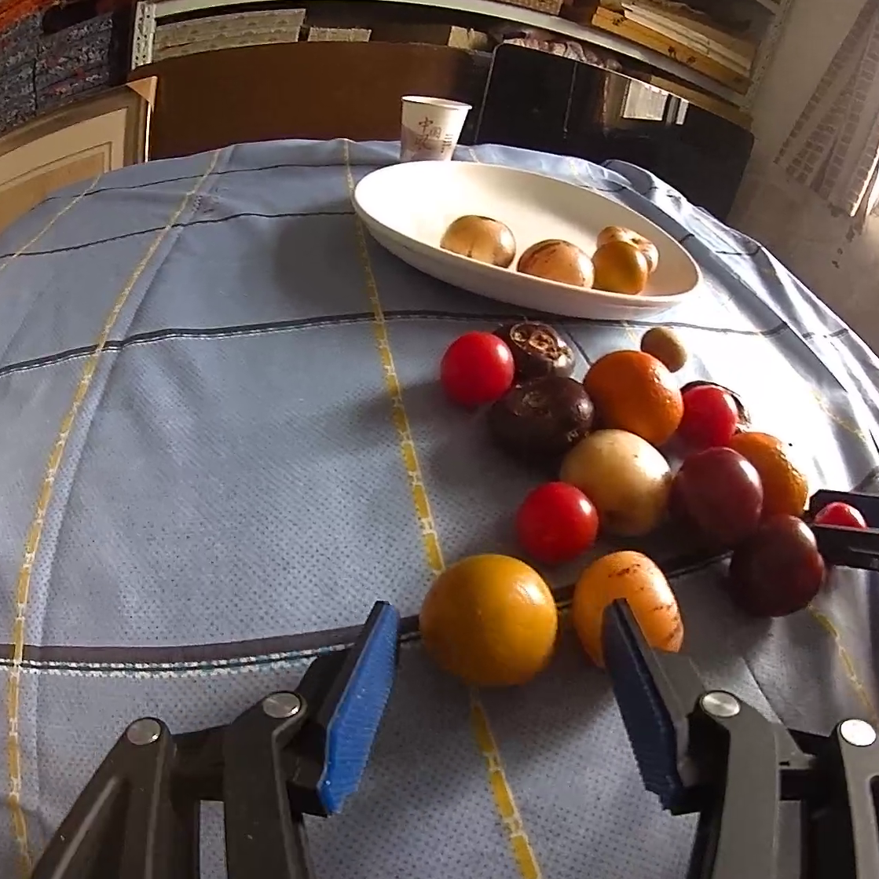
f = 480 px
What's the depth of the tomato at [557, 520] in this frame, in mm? About 156 mm
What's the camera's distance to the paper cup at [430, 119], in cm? About 37.2 cm
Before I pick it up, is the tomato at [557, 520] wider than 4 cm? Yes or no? No
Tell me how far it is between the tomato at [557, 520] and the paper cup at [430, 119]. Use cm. About 44.7 cm
